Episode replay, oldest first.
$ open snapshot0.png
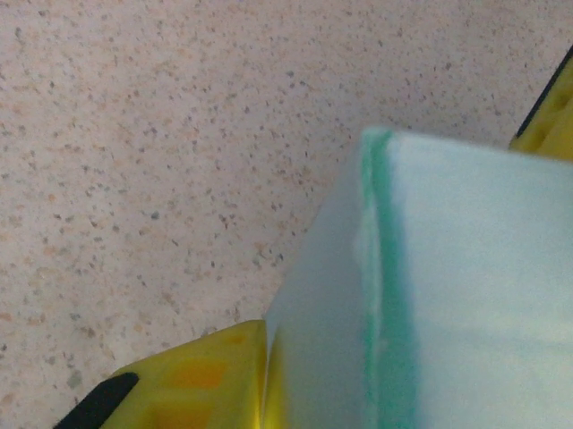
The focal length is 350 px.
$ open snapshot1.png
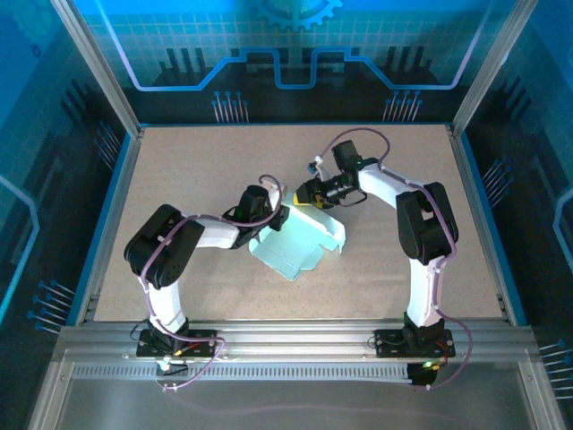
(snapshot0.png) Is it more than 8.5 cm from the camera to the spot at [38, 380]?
yes
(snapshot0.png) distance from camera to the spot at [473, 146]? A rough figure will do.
19 cm
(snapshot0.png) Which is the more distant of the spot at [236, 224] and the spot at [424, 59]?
the spot at [424, 59]
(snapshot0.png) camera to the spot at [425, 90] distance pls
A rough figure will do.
21 cm
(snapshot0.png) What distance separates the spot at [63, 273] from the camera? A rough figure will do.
13 cm
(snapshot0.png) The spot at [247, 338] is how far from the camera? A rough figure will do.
8 cm
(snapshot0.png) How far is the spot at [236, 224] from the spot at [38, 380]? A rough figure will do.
8 cm
